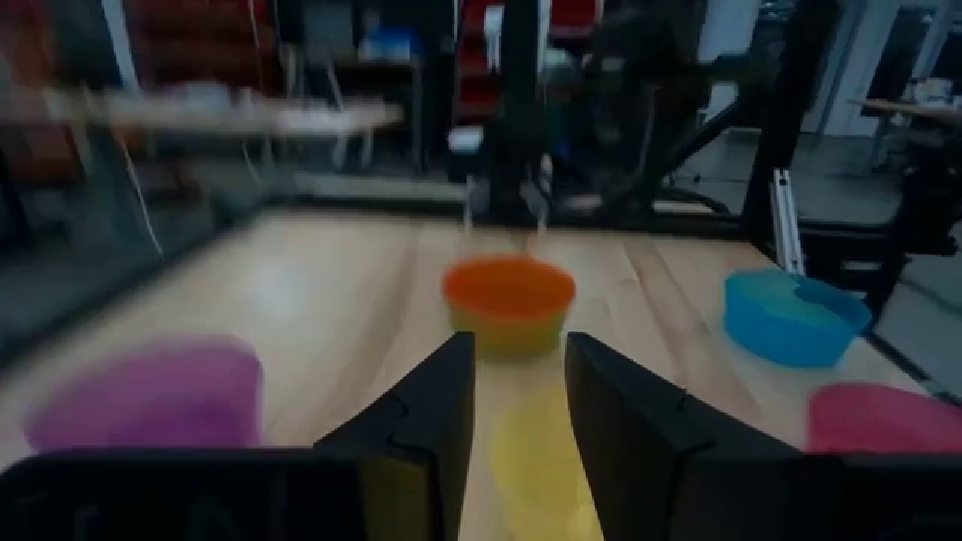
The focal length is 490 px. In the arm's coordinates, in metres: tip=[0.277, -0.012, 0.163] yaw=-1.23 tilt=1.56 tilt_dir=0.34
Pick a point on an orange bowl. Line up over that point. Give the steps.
Orange bowl: pixel (508, 293)
Where the gripper would land: below the image
Offset right in the image ≈ 0.019 m
Offset up in the image ≈ 0.351 m
Image right, in the arm's axes = (cos(yaw), sin(yaw)) = (cos(-1.23), sin(-1.23)) = (0.334, -0.942)
Image up, in the arm's axes = (-sin(yaw), cos(yaw)) = (0.942, 0.334)
Move = offset right × image right + offset up × image up = 0.019 × (0.334, -0.942) + 0.351 × (0.942, 0.334) = (0.337, 0.099) m
New position = tip + move = (0.277, -0.012) + (0.337, 0.099) = (0.614, 0.087) m
Distance to move = √(0.337² + 0.099²) = 0.351 m
Lined up already (within 0.02 m)? 0.351 ≥ 0.02, so no
